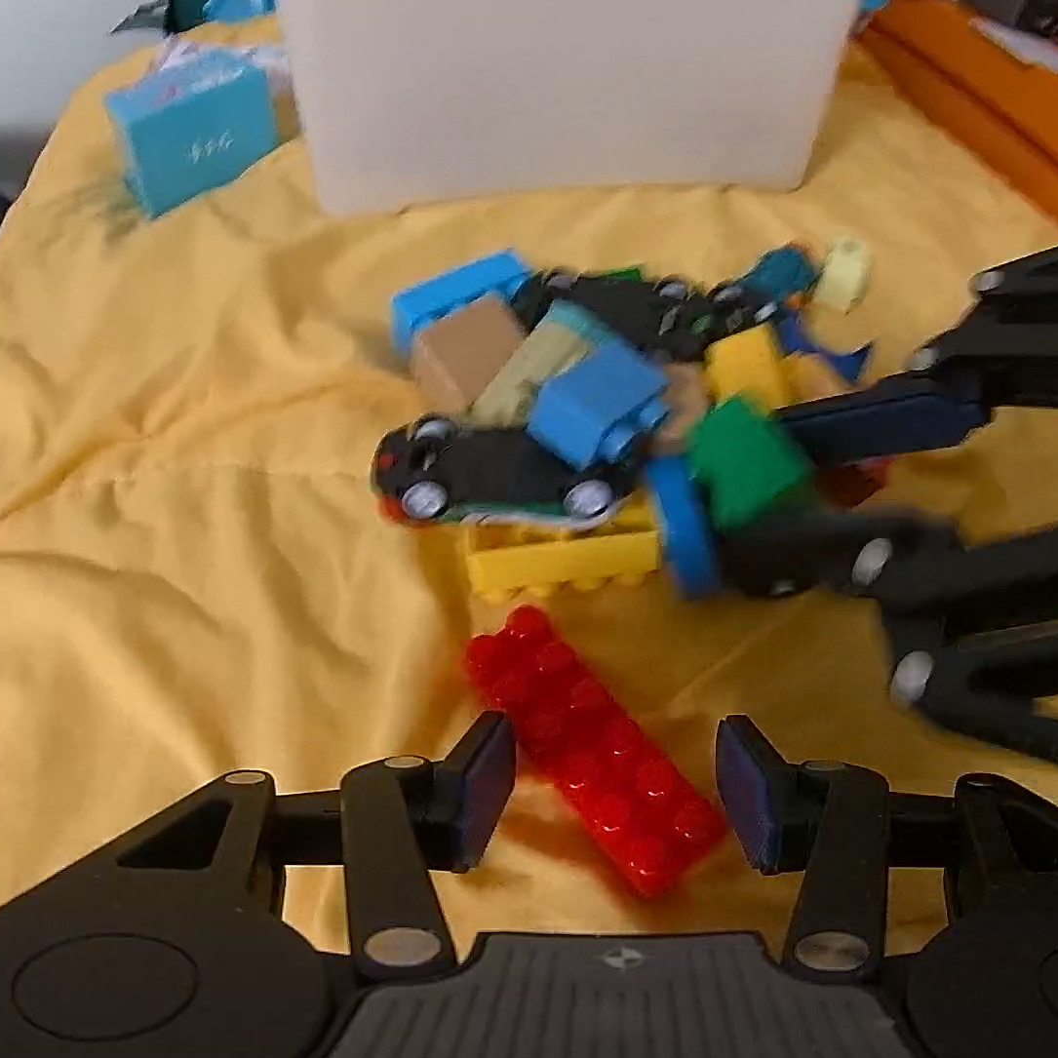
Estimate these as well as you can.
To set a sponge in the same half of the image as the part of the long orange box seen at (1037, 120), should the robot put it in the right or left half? right
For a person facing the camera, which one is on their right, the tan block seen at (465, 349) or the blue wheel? the tan block
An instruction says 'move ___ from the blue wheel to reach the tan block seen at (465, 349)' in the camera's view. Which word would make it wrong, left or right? right
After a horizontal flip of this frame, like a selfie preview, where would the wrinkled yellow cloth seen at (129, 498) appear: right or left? right
